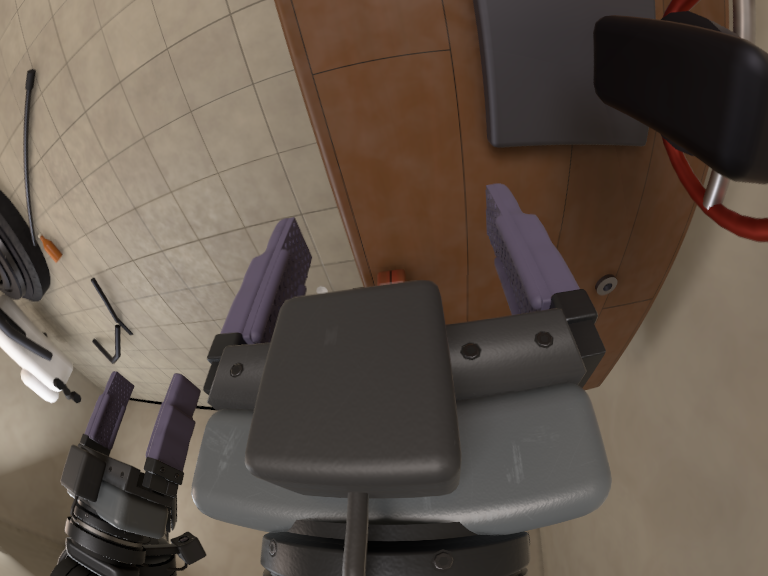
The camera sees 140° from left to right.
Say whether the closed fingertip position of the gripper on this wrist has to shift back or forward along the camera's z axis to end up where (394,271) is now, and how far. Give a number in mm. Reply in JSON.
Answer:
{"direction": "forward", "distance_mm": 286}

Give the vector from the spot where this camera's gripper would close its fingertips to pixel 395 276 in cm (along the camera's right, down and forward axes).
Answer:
(1.2, 1.7, 27.8)

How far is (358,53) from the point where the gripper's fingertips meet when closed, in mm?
218

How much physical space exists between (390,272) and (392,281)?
1.9cm

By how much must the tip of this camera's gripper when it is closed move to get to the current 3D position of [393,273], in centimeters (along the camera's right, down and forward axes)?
(0.9, 1.3, 28.3)

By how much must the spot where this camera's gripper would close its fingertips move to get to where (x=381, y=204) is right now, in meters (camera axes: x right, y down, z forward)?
(-0.007, -0.068, 0.218)

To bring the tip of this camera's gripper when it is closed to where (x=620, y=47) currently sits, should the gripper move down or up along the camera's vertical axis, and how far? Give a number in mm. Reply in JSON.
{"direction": "up", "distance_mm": 129}

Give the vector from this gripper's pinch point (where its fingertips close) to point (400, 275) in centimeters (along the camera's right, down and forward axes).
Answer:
(1.9, 1.6, 27.8)

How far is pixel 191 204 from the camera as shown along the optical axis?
4.121 ft

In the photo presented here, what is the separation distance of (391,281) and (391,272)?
1.8 centimetres

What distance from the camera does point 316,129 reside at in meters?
0.31

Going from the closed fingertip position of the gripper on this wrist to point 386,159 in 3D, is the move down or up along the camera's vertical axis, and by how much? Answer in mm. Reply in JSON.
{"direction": "up", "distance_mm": 110}

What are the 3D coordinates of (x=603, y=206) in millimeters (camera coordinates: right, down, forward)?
(308, -114, 355)

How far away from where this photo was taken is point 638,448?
742mm

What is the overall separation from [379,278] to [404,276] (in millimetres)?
35

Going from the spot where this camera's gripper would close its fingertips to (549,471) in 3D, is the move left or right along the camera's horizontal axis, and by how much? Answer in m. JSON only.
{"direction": "right", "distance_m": 0.026}

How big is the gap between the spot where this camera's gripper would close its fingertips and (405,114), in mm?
204

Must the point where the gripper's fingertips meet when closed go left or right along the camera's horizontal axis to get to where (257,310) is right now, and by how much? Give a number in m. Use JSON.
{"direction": "left", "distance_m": 0.050}

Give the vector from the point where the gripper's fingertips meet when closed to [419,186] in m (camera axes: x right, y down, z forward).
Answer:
(0.038, -0.086, 0.200)

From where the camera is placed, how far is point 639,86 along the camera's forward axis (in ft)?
0.40
